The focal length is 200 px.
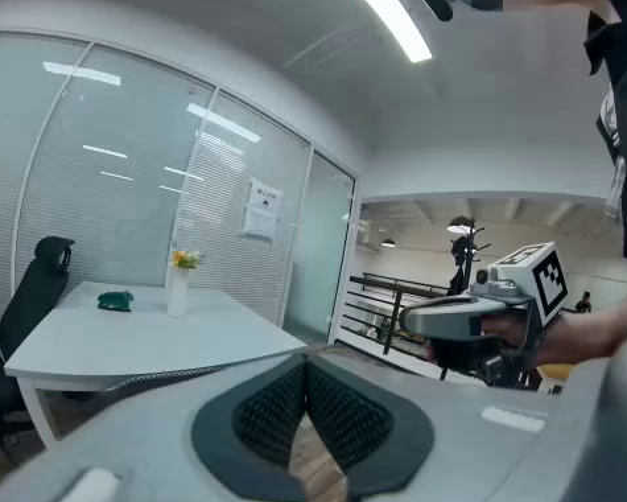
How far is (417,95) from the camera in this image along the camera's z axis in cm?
235.2

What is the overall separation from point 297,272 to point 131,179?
1760 millimetres

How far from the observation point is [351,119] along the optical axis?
2665 millimetres

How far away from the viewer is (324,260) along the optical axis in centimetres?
250.4

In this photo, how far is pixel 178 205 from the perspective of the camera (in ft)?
4.103

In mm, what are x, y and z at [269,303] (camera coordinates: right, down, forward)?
(-434, 523, 1908)

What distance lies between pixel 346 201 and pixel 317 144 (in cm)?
89.6

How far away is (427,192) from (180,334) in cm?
270.3

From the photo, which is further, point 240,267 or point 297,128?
point 297,128

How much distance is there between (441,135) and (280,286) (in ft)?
9.128

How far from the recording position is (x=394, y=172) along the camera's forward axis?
2612mm

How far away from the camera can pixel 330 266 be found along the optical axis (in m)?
2.606

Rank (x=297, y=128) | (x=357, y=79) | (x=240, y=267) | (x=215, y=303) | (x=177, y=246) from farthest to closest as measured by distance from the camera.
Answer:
(x=357, y=79), (x=297, y=128), (x=240, y=267), (x=177, y=246), (x=215, y=303)

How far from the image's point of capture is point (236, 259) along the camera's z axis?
1629mm

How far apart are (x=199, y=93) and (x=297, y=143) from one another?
107.8 cm

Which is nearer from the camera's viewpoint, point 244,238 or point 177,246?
point 177,246

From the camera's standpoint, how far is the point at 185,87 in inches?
44.76

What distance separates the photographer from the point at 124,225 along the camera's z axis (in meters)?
0.993

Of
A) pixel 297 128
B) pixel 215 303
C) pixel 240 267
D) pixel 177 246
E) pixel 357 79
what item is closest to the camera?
pixel 215 303

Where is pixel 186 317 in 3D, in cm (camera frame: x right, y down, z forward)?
(-59.9, 31.6, 80.7)

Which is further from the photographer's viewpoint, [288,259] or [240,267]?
[288,259]

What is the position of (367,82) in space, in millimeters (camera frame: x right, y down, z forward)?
(831, -2505, 2418)

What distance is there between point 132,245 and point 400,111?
3773 millimetres
